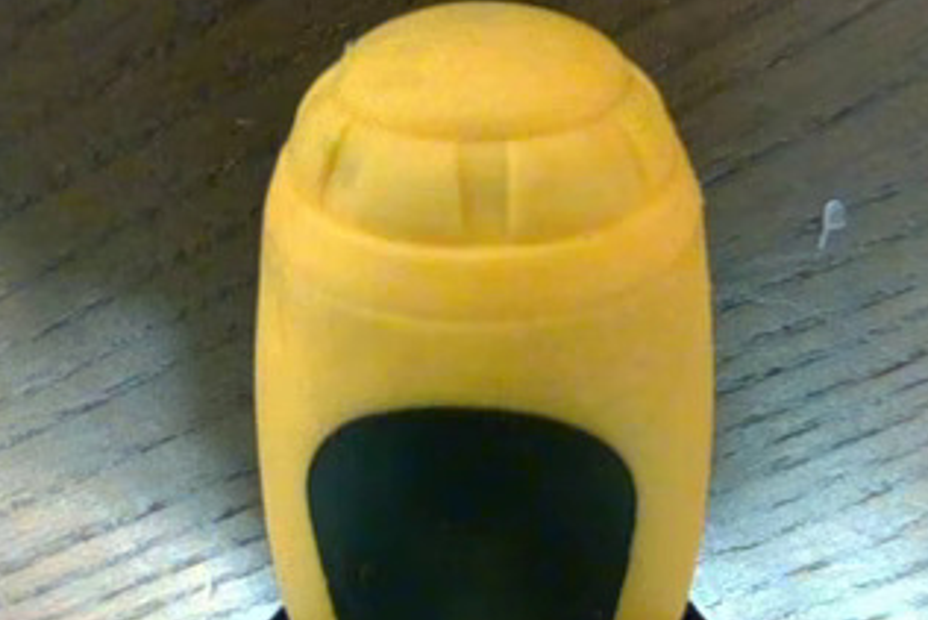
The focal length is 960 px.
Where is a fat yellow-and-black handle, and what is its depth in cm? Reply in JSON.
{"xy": [486, 274], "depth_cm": 5.9}
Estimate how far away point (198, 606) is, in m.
0.098
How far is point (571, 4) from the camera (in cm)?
6.8
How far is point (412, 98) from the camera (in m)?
0.060
